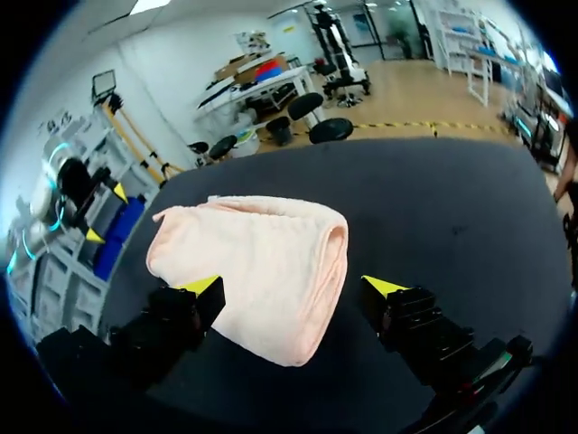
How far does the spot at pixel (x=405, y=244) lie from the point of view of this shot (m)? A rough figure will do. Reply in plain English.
Measured from the camera, the spot at pixel (x=405, y=244) is 0.18 metres away.
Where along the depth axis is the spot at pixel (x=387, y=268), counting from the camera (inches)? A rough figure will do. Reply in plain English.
From where the picture was taken, the spot at pixel (x=387, y=268) is about 7 inches away.
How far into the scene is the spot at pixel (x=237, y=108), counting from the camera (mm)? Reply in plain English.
From the lens, the spot at pixel (x=237, y=108) is about 2295 millimetres away.
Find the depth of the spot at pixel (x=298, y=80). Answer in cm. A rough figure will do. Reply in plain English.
Measured from the camera, the spot at pixel (x=298, y=80) is 130 centimetres away.
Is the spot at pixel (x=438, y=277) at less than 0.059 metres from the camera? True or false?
False
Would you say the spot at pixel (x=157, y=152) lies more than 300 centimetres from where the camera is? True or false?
False
